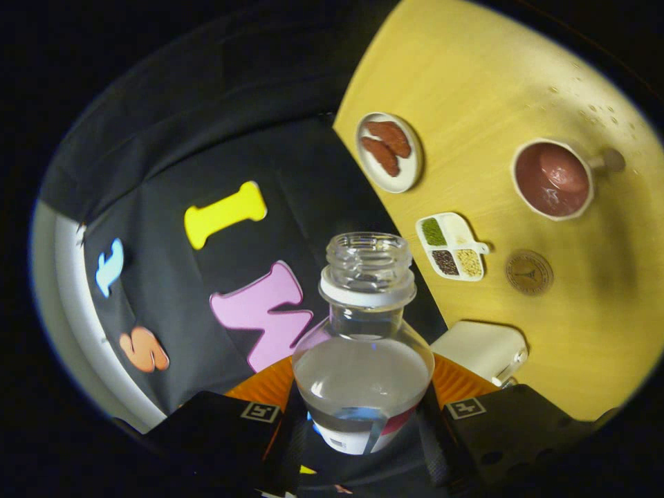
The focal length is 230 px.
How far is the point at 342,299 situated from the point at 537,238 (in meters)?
0.33

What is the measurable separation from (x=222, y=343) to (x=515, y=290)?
0.82 m

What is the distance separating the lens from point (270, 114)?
2.561ft

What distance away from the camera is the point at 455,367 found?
91mm

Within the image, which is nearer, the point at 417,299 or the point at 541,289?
the point at 541,289

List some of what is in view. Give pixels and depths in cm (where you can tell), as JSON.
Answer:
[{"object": "round brown coaster", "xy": [529, 272], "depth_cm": 26.1}, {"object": "yellow wooden worktop", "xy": [579, 345]}]

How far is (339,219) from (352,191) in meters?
0.13

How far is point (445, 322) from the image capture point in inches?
24.10

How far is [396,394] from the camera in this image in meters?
0.07

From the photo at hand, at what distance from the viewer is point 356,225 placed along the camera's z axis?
0.73m

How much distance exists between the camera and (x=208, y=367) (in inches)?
24.01

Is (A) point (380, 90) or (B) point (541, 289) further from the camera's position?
(A) point (380, 90)

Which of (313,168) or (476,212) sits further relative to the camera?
(313,168)

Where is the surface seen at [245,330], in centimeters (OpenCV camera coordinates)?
(-28.2, 28.8, 64.2)

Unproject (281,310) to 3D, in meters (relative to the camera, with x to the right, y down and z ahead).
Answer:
(-0.157, 0.211, 0.659)

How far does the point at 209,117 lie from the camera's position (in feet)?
2.23

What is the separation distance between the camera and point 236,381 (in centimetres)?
60.4

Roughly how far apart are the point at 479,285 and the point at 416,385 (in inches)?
16.93
